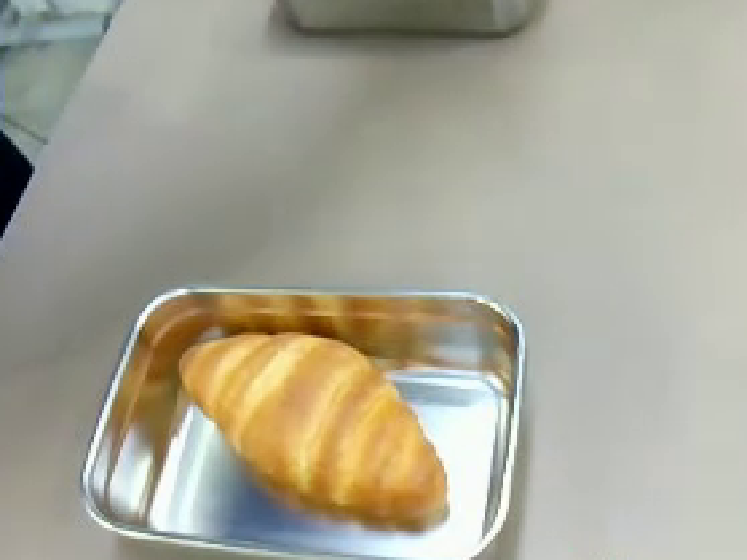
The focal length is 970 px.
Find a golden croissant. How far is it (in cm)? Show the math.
Location: (301, 403)
Opposite edges: (245, 335), (404, 527)
Size in the image = √((404 - 245)² + (527 - 335)²) = 249 px
True size ≈ 11.5 cm
Depth = focal length × true size / size in the image = 970 × 11.5 / 249 = 44.8 cm
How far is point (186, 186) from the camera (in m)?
0.576
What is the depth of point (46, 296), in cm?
55.5
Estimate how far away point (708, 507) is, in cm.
39.5
